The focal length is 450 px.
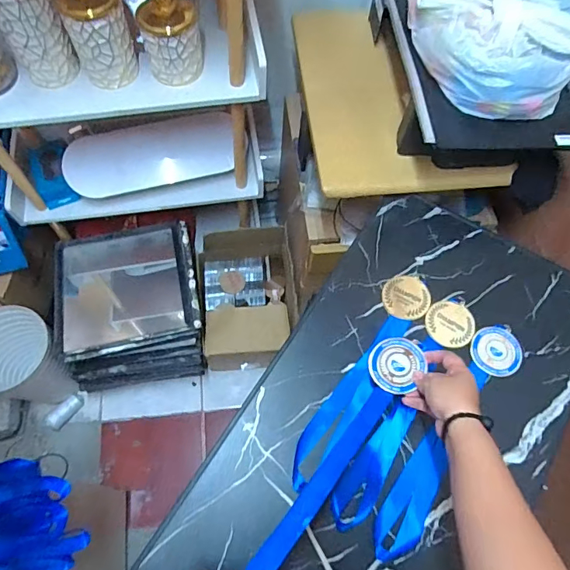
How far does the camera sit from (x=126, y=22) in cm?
79.9

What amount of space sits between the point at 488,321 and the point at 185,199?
36.43 inches

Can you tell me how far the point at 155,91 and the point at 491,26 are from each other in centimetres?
58.3

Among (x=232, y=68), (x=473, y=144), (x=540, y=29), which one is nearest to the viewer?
(x=540, y=29)

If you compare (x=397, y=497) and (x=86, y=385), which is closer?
(x=397, y=497)

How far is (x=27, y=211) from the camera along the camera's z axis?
1095 millimetres

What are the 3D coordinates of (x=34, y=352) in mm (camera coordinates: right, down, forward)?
(-692, 186, 1208)

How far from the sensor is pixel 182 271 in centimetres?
119.0

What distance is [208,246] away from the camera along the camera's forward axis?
1.36 meters

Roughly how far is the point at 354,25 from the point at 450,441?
81.6cm

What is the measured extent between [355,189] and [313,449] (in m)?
0.43

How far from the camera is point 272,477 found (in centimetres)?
60.4

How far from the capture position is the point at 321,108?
872 millimetres

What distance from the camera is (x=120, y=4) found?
30.73 inches

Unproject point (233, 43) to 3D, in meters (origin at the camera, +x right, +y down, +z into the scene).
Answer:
(-0.092, -0.425, 0.797)

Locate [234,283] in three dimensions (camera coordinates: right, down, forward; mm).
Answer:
(-155, -3, 1358)

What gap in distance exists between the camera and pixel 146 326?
5.636ft

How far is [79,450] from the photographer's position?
1.27 m

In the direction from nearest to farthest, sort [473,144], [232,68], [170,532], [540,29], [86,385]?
[170,532], [540,29], [473,144], [232,68], [86,385]

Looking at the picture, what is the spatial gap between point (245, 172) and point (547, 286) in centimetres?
72.5

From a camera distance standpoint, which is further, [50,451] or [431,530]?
[50,451]

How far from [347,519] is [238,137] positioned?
0.78m

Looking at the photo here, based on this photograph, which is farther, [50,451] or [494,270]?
[50,451]
